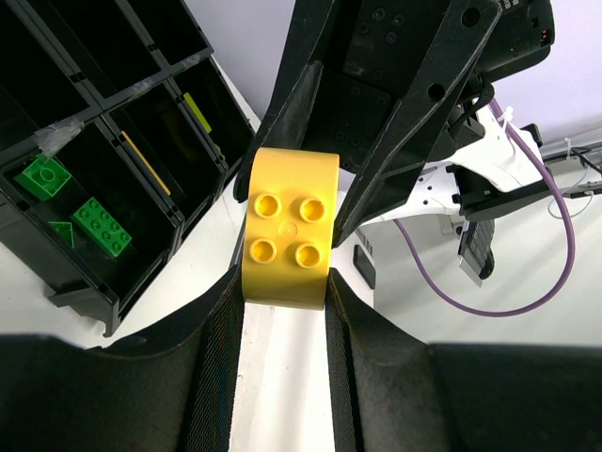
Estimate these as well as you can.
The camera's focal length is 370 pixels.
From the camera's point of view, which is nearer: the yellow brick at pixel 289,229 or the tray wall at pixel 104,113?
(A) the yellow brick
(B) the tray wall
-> A
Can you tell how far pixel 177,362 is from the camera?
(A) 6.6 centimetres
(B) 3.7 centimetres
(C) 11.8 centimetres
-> A
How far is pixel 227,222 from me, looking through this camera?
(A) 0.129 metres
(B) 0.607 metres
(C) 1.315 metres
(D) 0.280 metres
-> B
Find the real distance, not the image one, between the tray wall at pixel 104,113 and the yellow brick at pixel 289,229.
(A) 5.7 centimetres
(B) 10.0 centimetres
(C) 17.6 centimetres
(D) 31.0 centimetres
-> D
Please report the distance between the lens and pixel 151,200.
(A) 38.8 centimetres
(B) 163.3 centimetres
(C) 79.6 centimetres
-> A
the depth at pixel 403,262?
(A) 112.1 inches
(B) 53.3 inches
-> B
